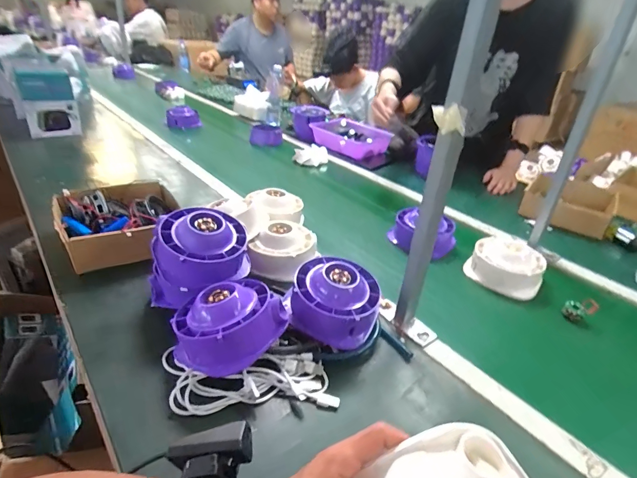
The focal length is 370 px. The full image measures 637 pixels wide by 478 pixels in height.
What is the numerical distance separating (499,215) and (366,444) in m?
0.913

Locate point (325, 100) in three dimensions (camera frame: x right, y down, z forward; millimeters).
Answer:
(41, -799, 2156)

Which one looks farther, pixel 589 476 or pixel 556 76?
pixel 556 76

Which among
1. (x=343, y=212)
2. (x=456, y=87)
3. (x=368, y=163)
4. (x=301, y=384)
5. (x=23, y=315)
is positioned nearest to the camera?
(x=456, y=87)

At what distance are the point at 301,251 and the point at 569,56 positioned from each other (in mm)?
1093

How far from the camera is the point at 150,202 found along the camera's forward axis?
76.9 cm

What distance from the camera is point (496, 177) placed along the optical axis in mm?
1118

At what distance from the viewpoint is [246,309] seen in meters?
0.478

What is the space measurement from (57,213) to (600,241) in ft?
3.877

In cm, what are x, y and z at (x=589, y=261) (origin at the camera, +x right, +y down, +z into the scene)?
(61.8, 5.2, 85.1)

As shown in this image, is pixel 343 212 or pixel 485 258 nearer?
pixel 485 258

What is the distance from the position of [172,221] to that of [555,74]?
1.195m

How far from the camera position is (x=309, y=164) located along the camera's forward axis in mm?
1229

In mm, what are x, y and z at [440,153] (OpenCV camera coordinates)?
(144, -101, 438)

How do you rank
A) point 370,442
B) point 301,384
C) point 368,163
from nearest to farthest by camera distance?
point 370,442 → point 301,384 → point 368,163

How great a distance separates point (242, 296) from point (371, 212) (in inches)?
23.98

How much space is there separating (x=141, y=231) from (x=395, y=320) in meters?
0.464

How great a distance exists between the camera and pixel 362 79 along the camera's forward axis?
1908 mm

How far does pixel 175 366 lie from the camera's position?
49.2 centimetres

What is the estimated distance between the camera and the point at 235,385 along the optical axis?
46.4 cm

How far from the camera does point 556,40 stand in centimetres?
105.5

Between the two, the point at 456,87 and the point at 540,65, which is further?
the point at 540,65

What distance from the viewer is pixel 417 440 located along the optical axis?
28.3 centimetres
